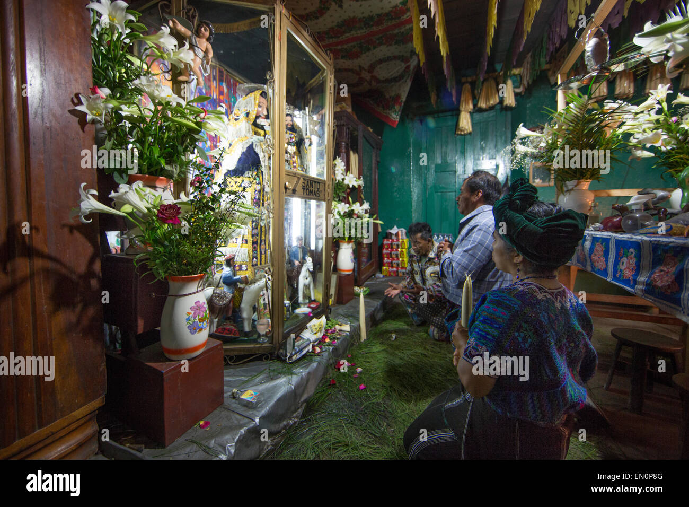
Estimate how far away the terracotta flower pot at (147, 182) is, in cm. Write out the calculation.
Opposite edges: (128, 178), (170, 184)
True size ≈ 22.2 cm
Size in pixels = √((170 - 128)² + (184 - 178)²) = 42 px
Focal length ≈ 300 px
Depth = focal length · true size / size in pixels = 300 · 22.2 / 42 = 158.6 cm
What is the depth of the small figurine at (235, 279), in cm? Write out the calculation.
Opposite edges: (227, 256), (246, 283)
True size ≈ 27.8 cm
Size in pixels = √((246 - 227)² + (283 - 256)²) = 33 px
Depth = focal length · true size / size in pixels = 300 · 27.8 / 33 = 252.7 cm
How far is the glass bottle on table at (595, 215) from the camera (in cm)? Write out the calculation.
Opposite edges: (595, 201), (593, 224)
True size ≈ 21.8 cm
Size in pixels = √((595 - 593)² + (224 - 201)²) = 23 px
Depth = focal length · true size / size in pixels = 300 · 21.8 / 23 = 284.3 cm
